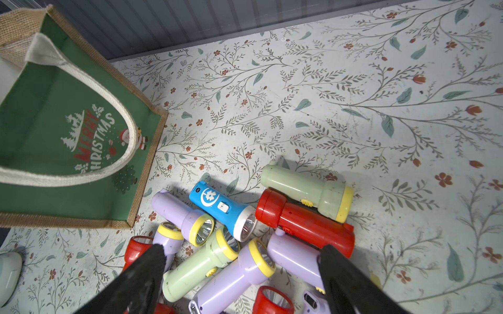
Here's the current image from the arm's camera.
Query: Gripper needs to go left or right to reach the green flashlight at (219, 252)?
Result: left
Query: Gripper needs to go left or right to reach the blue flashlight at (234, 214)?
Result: left
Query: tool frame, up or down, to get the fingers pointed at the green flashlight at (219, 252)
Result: down
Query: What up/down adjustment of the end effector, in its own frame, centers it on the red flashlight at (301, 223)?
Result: down: 8.4 centimetres
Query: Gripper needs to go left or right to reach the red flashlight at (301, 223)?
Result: right
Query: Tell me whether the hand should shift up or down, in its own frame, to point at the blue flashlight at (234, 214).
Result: down
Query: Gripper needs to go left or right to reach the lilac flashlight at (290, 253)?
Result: right
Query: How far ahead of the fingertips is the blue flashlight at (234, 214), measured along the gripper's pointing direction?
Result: ~12.0 centimetres
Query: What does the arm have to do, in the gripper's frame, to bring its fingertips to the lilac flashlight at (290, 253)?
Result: right: 5.6 centimetres, down: 10.9 centimetres and forward: 7.9 centimetres
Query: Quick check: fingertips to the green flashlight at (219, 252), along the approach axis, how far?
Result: ~9.1 centimetres
